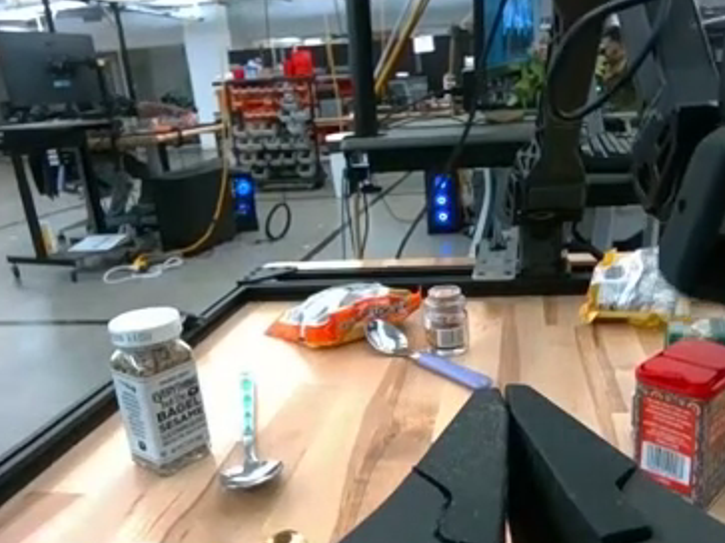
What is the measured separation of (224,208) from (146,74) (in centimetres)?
135.7

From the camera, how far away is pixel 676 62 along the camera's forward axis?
1.271ft

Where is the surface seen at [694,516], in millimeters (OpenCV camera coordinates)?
(33, 24, 59)

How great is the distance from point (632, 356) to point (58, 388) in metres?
2.689

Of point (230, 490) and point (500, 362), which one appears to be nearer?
point (230, 490)

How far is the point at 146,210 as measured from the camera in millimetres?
4823

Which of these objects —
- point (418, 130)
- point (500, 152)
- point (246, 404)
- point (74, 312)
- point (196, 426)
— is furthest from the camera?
point (74, 312)

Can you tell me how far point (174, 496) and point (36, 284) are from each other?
433.2 centimetres

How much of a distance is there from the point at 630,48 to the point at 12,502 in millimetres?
514

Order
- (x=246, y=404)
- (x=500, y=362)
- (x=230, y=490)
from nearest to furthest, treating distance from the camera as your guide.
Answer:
(x=230, y=490), (x=246, y=404), (x=500, y=362)

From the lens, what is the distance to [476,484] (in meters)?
0.069

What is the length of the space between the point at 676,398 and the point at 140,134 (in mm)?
4760

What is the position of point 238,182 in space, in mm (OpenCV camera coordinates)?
(-894, -651, 4968)

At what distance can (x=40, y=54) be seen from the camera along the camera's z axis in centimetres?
414.7

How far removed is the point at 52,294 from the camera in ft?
13.418

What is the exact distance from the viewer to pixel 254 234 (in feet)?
16.482

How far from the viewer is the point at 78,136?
4.236m

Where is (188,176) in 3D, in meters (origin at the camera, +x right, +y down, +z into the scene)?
(-1.185, -0.652, 4.701)

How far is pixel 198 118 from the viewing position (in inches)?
207.31

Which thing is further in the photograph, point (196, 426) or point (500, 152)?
point (500, 152)

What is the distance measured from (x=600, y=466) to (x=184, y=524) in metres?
0.380

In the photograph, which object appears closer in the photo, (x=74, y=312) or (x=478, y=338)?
(x=478, y=338)

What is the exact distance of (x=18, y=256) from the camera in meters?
4.808
